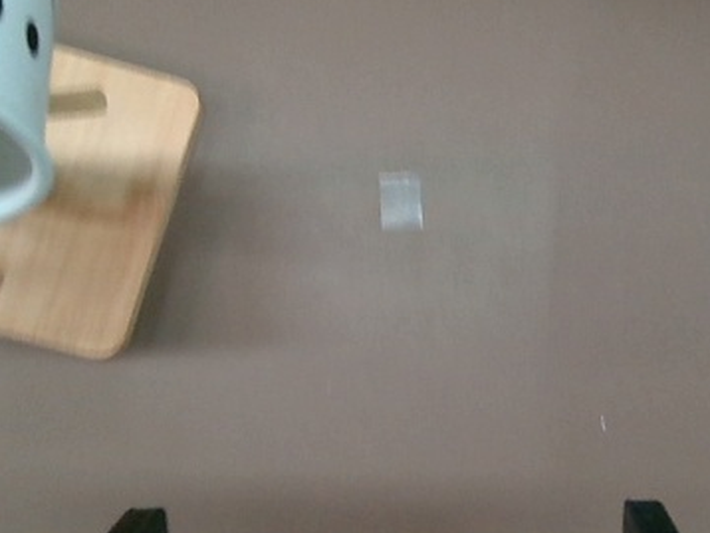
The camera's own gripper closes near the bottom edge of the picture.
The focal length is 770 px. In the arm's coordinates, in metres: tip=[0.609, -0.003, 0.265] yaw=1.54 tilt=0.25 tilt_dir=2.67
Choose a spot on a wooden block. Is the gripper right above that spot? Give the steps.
Wooden block: at (56, 276)
Where the gripper would land: (380, 408)
Offset right in the image ≈ -0.175 m
Offset up in the image ≈ 0.076 m
Image right, in the arm's axes = (cos(yaw), sin(yaw)) = (cos(1.54), sin(1.54)) = (0.031, 1.000)
Image up, in the arm's axes = (-sin(yaw), cos(yaw)) = (-1.000, 0.031)
Move = offset right · image right + offset up · image up = -0.175 · (0.031, 1.000) + 0.076 · (-1.000, 0.031) = (-0.081, -0.173) m
New position = tip + move = (0.609, -0.003) + (-0.081, -0.173) = (0.528, -0.176) m
Length of the move = √((-0.081)² + (-0.173)²) = 0.191 m
Lined up (within 0.02 m)? 0.191 ≥ 0.02, so no
